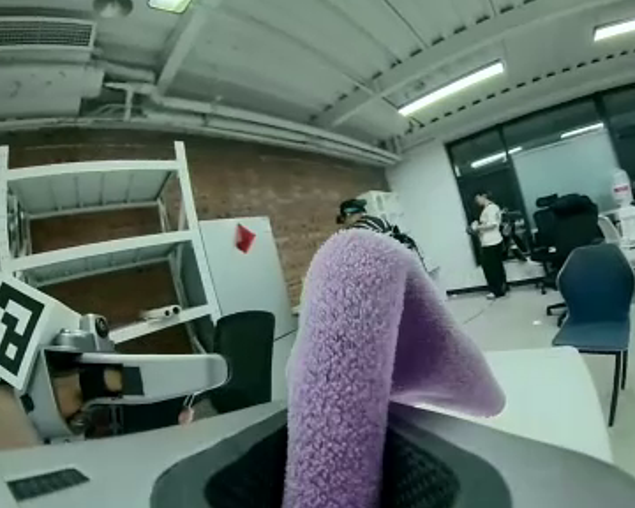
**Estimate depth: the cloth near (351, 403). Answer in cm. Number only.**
6.7

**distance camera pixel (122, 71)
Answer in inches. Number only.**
57.2

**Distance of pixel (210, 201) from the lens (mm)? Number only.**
2298

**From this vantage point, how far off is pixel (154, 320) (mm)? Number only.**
1198

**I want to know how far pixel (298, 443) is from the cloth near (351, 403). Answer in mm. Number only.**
20

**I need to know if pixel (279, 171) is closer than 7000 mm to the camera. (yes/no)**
yes

